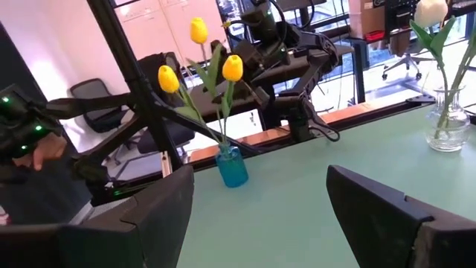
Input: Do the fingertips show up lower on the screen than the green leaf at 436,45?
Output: yes
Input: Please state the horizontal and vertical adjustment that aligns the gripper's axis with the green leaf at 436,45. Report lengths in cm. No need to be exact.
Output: right: 29 cm; up: 5 cm
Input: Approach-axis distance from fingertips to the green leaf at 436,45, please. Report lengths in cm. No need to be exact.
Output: 31 cm
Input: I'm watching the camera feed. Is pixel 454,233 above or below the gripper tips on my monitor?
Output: below
